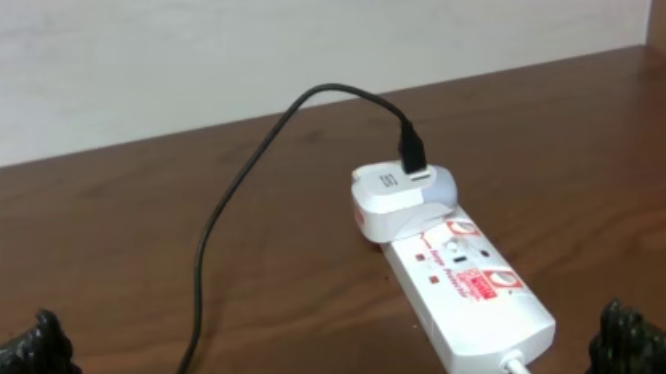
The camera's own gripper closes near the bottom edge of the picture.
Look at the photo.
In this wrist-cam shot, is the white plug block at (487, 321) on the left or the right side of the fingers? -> The white plug block at (487, 321) is positioned to the gripper's right.
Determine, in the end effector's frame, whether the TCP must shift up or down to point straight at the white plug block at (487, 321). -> In the gripper frame, the vertical direction toward the white plug block at (487, 321) is down.
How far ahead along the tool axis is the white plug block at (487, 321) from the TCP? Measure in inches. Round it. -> In the pointing direction, the distance still to close between the jaws and the white plug block at (487, 321) is 6 inches.
